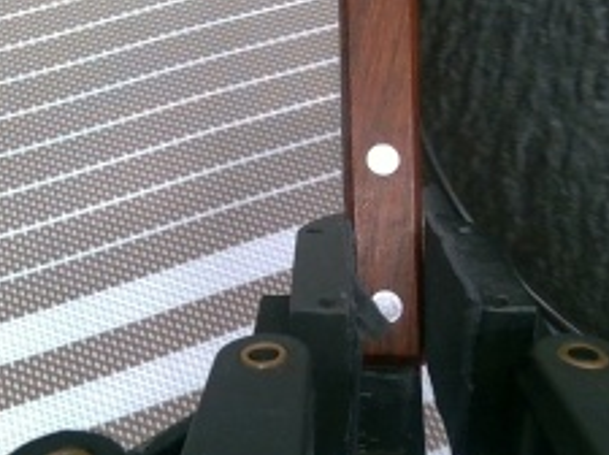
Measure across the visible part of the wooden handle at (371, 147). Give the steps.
True span: about 1.3 cm
Edges: (344, 148), (417, 146)
Span in the image = sqrt((417 - 344)^2 + (148 - 146)^2) = 73 px
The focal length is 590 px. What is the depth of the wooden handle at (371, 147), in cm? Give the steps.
Depth = focal length * true span / span in the image = 590 * 1.3 / 73 = 10.5 cm
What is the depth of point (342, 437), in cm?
7.8
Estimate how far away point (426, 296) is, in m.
0.10
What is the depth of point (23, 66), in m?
0.18
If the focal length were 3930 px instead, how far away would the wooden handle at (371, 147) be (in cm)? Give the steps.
Depth = focal length * true span / span in the image = 3930 * 1.3 / 73 = 70.0 cm
